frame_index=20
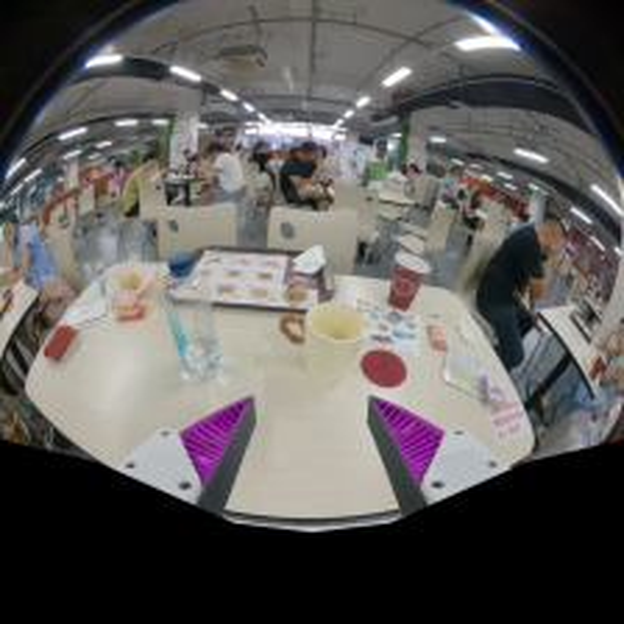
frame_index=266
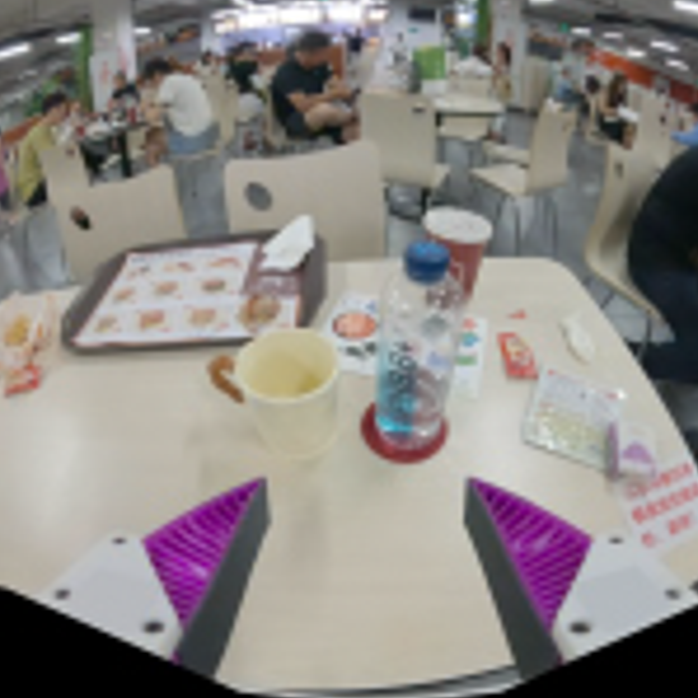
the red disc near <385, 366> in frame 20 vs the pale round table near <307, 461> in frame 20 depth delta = 15 cm
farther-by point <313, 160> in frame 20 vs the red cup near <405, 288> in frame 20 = 175 cm
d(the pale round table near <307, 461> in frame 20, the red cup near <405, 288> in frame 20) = 43 cm
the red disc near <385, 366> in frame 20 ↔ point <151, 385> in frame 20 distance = 42 cm
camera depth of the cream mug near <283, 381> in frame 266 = 41 cm
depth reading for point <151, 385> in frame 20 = 32 cm
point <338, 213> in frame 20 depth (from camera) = 86 cm
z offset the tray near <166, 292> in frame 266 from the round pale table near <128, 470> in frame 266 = 23 cm
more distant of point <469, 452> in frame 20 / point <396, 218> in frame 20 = point <396, 218> in frame 20
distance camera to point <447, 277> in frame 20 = 267 cm
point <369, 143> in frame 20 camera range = 574 cm
